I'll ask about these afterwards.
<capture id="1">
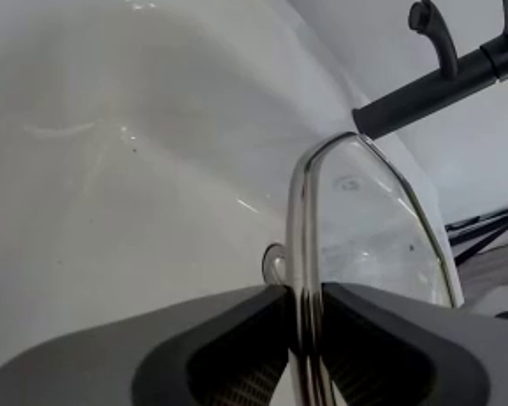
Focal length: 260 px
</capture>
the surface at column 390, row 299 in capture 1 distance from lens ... 8 cm
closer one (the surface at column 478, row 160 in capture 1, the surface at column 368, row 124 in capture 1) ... the surface at column 368, row 124 in capture 1
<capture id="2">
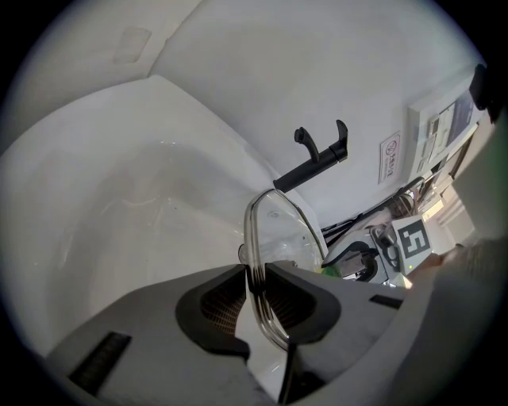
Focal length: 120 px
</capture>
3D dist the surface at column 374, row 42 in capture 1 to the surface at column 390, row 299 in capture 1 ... 30 cm
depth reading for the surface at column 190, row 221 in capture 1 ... 23 cm
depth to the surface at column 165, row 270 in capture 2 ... 14 cm
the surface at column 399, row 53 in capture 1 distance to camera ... 26 cm
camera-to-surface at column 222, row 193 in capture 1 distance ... 25 cm
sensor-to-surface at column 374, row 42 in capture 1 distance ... 26 cm
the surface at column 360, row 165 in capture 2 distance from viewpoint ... 36 cm
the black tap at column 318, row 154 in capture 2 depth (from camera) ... 22 cm
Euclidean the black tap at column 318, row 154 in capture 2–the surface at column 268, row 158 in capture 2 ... 14 cm
